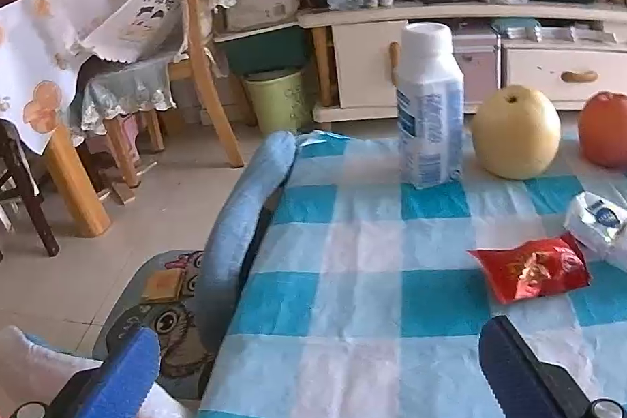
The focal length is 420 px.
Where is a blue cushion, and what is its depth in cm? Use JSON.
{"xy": [227, 254], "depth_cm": 31.8}
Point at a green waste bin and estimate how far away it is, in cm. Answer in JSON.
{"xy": [277, 95], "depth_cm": 141.5}
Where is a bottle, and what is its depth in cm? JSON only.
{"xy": [428, 73], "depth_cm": 29.7}
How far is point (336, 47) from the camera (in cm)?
126.1
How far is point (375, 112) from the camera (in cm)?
135.7
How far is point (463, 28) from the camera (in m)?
1.201
